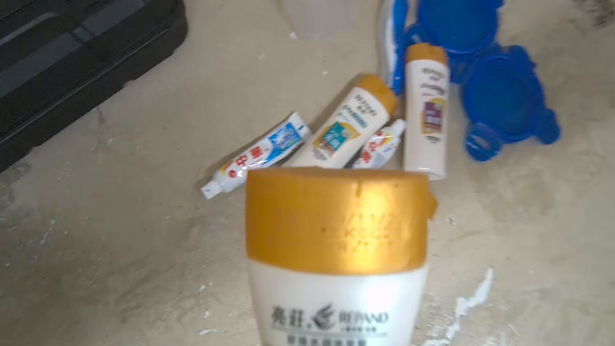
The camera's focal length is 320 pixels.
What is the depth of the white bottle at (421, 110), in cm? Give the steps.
Real span ≈ 3.6 cm
Edge pixels: (406, 110), (446, 112)
Span in pixels = √((446 − 406)² + (112 − 110)²) = 40 px
Depth = focal length × real span ÷ span in pixels = 320 × 3.6 ÷ 40 = 28.8 cm
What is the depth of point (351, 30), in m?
0.327
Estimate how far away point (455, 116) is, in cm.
31.8
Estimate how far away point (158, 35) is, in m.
0.266
